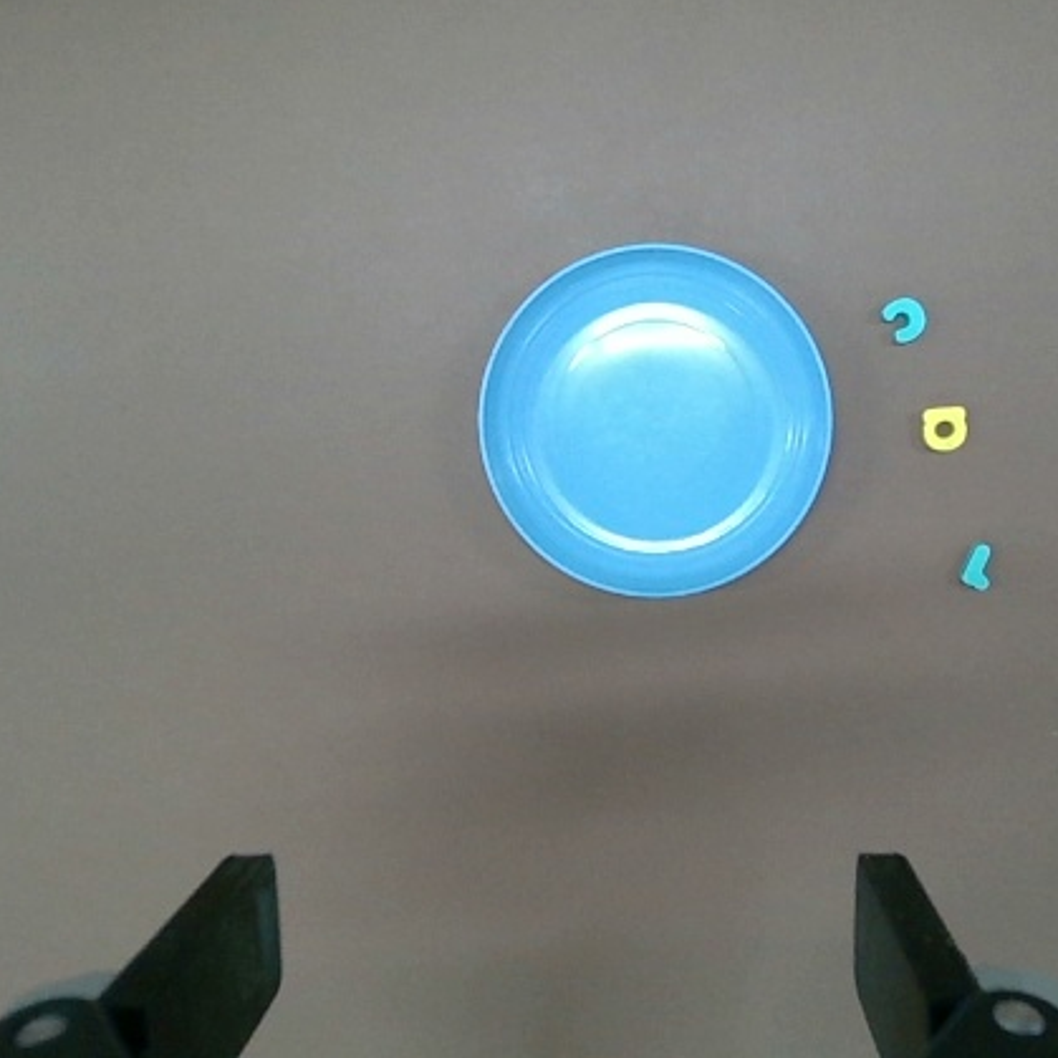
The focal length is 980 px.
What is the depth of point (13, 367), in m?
0.574
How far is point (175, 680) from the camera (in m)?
0.596
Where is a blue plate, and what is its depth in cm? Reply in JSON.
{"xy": [655, 407], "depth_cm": 56.2}
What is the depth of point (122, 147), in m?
0.557
